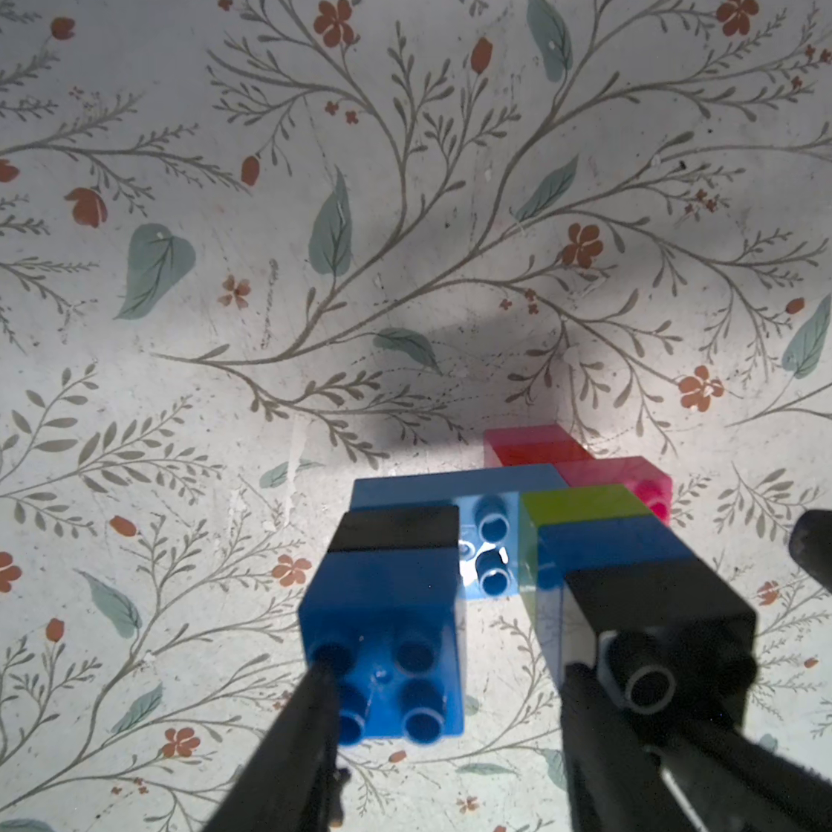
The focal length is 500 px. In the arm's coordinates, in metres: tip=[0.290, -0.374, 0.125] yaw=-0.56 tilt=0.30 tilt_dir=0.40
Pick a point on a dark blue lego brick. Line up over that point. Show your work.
Dark blue lego brick: at (487, 491)
Where the gripper would land: (461, 668)
Error right in the image ≈ 0.015 m
Error up in the image ≈ 0.017 m
Image right, in the arm's axes = (cos(yaw), sin(yaw)) = (cos(-0.56), sin(-0.56)) = (0.847, -0.531)
Image up, in the arm's axes = (-sin(yaw), cos(yaw)) = (0.531, 0.847)
Move = error right × image right + error up × image up = 0.015 × (0.847, -0.531) + 0.017 × (0.531, 0.847) = (0.022, 0.006) m
Goal = tip + move = (0.290, -0.374) + (0.022, 0.006) = (0.312, -0.368) m
Length of the move = √(0.022² + 0.006²) = 0.023 m
Already lined up (within 0.02 m)? 0.023 ≥ 0.02, so no
